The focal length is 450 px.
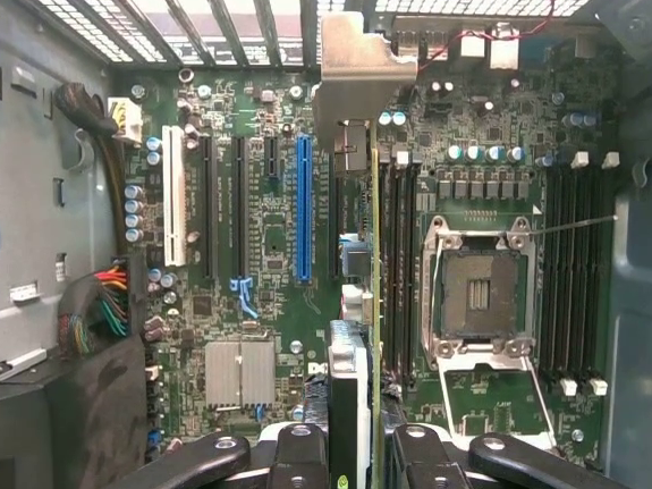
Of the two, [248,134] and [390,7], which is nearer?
[390,7]

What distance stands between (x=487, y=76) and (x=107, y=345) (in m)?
0.277

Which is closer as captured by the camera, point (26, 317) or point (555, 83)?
point (26, 317)

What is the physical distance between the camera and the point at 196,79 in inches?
11.33

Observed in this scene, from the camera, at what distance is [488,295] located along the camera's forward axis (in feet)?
0.969

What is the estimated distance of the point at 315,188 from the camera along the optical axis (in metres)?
0.290

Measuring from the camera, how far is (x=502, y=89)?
29.1 centimetres

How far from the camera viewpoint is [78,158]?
24.7 cm

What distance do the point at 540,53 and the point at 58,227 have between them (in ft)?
0.990

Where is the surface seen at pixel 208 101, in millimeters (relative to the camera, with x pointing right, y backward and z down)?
(-75, -288, -91)

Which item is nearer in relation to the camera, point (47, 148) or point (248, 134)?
point (47, 148)

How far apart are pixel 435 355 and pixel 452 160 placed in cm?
12.8

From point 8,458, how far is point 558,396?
0.312 m

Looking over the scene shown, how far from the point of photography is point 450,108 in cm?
28.7

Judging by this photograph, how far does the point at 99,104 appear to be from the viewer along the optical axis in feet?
0.889

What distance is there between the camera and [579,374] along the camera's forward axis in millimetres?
289

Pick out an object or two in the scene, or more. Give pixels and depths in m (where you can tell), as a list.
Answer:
- gpu (350, 374)
- motherboard (262, 243): 0.292 m
- silver end bracket (353, 79)
- bare CPU socket (479, 283): 0.294 m

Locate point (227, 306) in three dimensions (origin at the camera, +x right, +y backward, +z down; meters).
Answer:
(-0.064, -0.292, 0.041)
